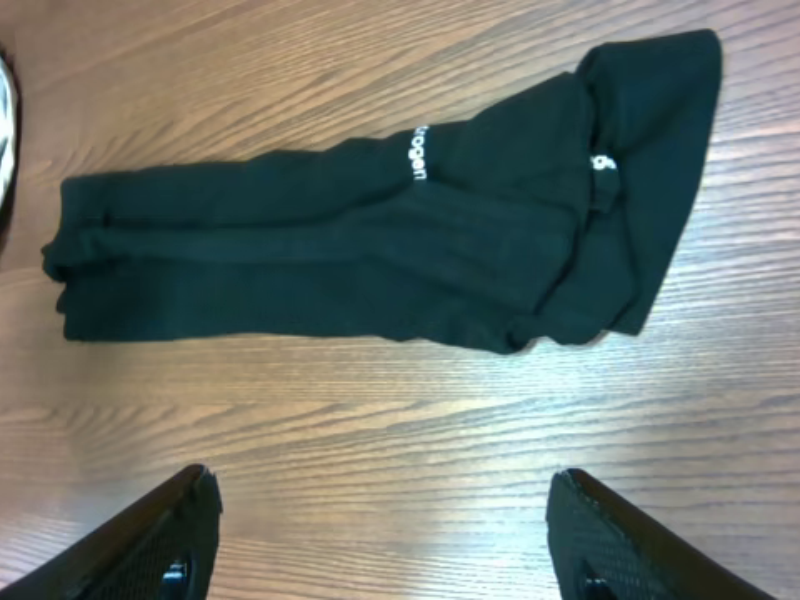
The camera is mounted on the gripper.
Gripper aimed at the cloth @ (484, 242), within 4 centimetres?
No.
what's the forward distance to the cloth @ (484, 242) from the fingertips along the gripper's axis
About 26.7 centimetres.
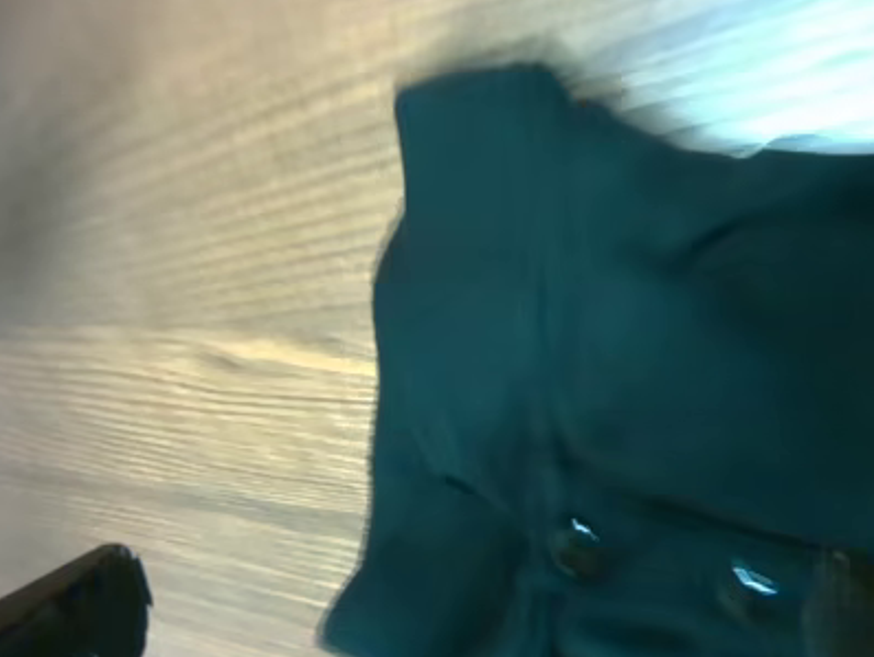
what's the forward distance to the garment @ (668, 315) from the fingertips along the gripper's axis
About 7.3 centimetres.
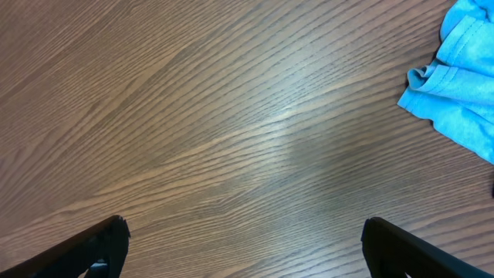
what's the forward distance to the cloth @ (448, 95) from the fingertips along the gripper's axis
About 13.9 centimetres.
